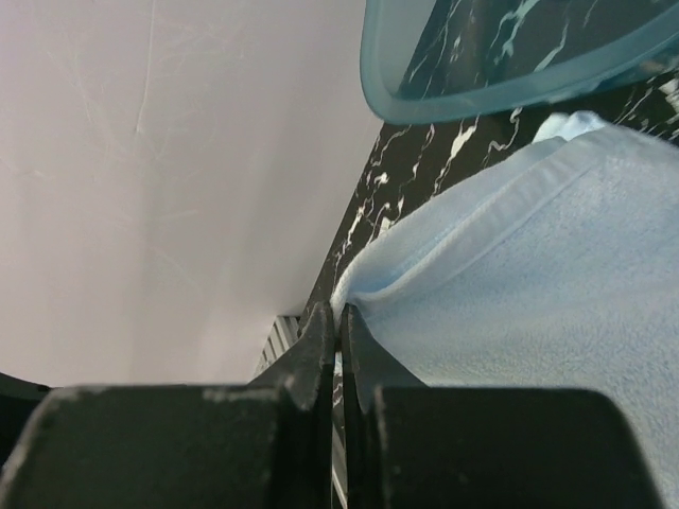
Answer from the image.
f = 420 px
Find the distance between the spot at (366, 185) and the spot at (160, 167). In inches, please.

8.1

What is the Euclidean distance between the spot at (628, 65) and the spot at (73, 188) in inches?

17.2

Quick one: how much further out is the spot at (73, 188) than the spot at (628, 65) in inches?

9.4

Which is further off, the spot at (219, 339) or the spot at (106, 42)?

spot at (219, 339)

